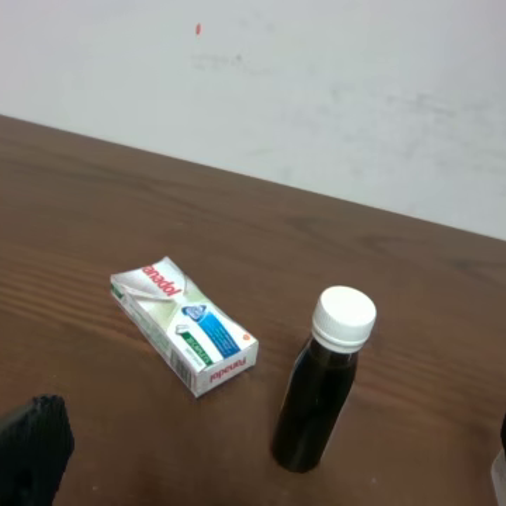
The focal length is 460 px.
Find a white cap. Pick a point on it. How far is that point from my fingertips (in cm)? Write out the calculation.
Where the fingertips would meet: pixel (271, 416), depth ≈ 9.5 cm
White cap: pixel (346, 308), depth ≈ 22.3 cm
Forward = object depth - fingertip depth = 22.3 - 9.5 = 12.8 cm
Right of the fingertips ≈ 3.5 cm
Down from the fingertips ≈ -0.7 cm
Distance = sqrt(forward^2 + right^2 + down^2) = sqrt(12.8^2 + 3.5^2 + (-0.7)^2) = 13.3 cm
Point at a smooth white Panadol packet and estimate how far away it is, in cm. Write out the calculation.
Pixel: (203, 343)
Edge pixels: (152, 345), (207, 299)
Size in the image = sqrt((207 - 152)^2 + (345 - 299)^2) = 72 px
Real size ≈ 4.9 cm
Depth = focal length * real size / size in the image = 460 * 4.9 / 72 = 31.3 cm
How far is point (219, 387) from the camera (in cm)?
30.8
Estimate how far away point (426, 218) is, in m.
0.606
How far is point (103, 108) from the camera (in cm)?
60.4
